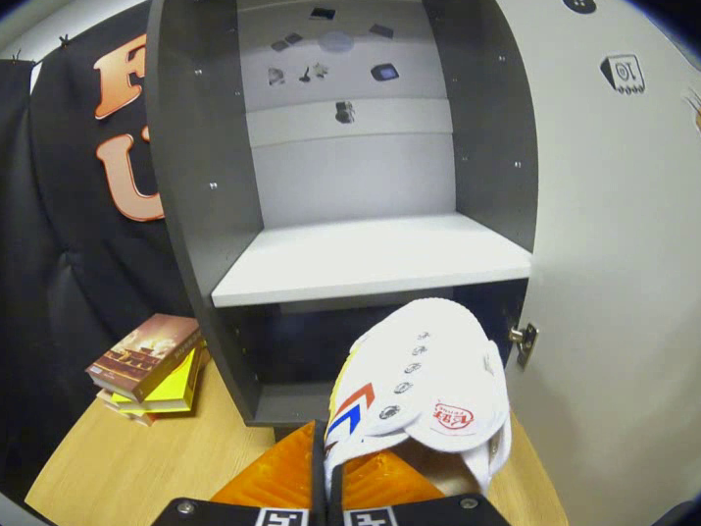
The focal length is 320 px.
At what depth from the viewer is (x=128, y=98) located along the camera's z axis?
0.602 meters

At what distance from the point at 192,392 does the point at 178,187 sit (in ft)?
1.475

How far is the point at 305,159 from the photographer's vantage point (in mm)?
493

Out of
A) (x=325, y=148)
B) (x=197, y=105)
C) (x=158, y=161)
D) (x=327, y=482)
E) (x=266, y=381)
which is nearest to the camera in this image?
(x=327, y=482)

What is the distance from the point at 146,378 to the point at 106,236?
0.547 m

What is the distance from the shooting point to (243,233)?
0.415 meters

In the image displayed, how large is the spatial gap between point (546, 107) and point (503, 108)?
0.092 metres

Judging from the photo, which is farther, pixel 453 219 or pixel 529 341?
pixel 453 219

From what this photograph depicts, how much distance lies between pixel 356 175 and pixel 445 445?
0.475 meters

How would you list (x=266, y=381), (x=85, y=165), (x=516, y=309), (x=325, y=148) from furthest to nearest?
(x=85, y=165) → (x=325, y=148) → (x=266, y=381) → (x=516, y=309)

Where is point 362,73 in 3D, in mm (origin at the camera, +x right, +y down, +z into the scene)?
(26, -362, 444)

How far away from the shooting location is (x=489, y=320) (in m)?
0.404

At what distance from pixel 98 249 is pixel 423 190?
884mm

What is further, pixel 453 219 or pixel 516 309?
pixel 453 219

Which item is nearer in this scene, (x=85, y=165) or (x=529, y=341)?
(x=529, y=341)

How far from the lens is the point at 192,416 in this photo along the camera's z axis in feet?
1.557

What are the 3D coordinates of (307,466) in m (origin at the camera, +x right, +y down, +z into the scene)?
(-0.014, 0.084, 0.093)

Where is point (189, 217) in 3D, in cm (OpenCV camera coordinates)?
(-14.4, -5.0, 26.4)

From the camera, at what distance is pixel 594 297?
0.657ft

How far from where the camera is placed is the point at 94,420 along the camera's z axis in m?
0.431

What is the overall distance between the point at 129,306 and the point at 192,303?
2.448 ft

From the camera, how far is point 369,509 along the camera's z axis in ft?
0.201

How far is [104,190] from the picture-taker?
68.1 cm
